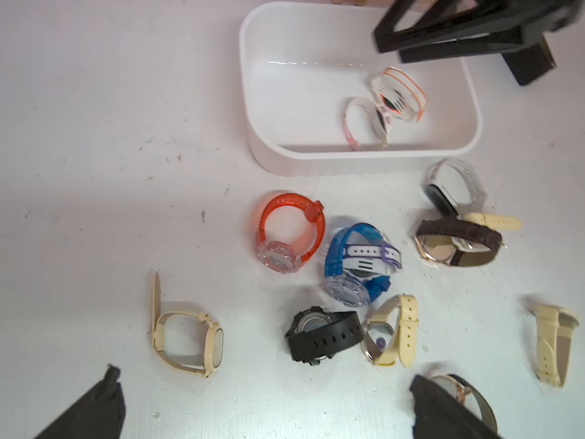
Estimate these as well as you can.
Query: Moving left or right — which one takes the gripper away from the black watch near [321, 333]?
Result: Left.
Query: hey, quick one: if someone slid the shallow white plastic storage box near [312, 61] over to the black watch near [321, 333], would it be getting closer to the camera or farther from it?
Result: Closer.
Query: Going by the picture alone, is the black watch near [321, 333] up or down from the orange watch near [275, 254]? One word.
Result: Down.
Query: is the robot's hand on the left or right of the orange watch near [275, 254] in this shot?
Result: Left.
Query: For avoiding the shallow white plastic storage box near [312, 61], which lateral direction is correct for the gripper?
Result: Left.
